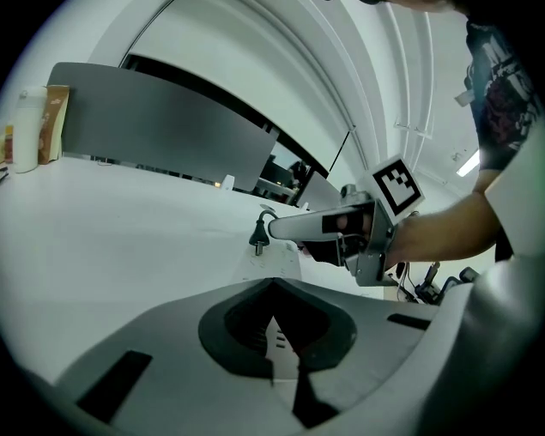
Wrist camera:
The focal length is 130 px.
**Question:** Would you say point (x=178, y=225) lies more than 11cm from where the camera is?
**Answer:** Yes.

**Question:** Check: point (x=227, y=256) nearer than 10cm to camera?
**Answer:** No.

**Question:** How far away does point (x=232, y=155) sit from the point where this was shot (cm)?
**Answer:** About 40.1cm.

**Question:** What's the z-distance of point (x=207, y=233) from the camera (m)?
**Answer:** About 0.200m.

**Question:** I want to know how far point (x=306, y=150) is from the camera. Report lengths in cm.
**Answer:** About 97.2cm.

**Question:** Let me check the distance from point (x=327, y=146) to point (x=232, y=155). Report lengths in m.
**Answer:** About 1.061m.

